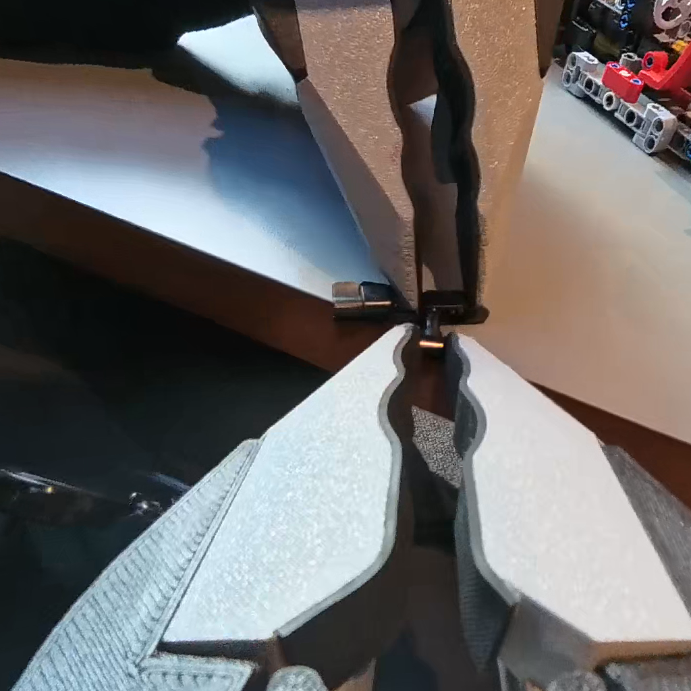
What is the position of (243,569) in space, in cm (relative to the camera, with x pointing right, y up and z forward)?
(-1.3, -3.0, 7.3)

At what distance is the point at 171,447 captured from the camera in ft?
0.680

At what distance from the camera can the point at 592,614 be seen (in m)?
0.060

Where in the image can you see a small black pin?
(429,331)

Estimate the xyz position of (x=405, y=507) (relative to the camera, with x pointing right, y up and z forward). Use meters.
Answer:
(0.016, -0.042, 0.133)

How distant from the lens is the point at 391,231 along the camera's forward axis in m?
0.150

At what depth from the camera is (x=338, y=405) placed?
4.16 inches

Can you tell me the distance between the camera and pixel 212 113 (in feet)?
0.799

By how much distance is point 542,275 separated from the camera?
0.178 m

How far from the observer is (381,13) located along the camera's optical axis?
148 mm

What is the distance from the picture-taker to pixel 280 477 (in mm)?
89
